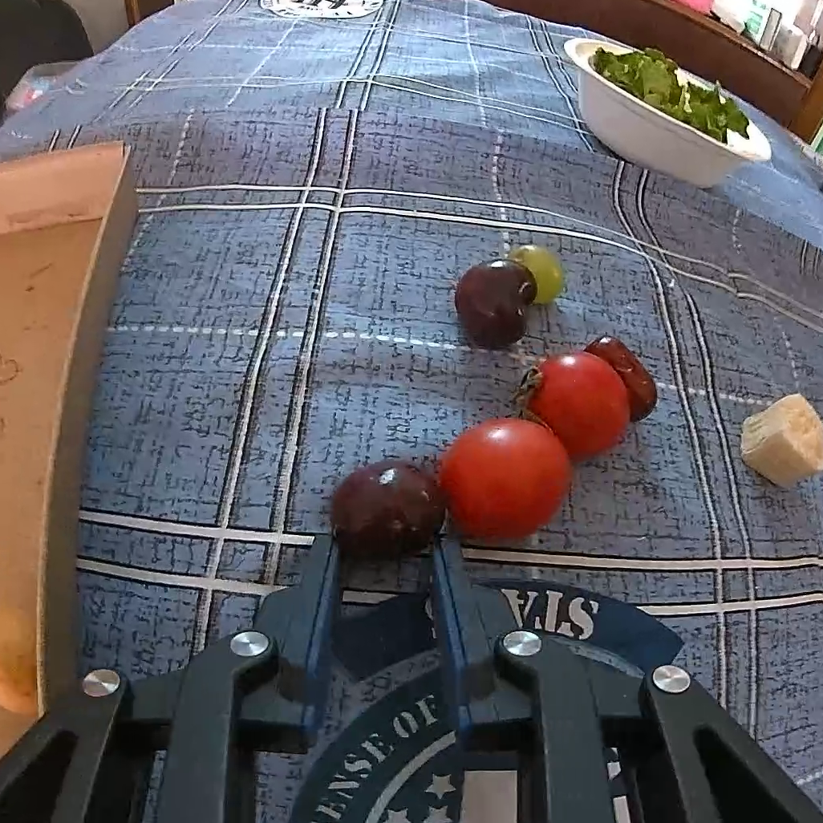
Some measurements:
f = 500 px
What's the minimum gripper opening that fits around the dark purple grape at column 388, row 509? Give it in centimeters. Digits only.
2.8
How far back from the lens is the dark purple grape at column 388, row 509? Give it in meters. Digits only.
0.118
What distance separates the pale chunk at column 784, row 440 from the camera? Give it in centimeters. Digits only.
13.5
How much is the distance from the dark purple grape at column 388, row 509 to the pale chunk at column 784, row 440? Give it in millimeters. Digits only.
145
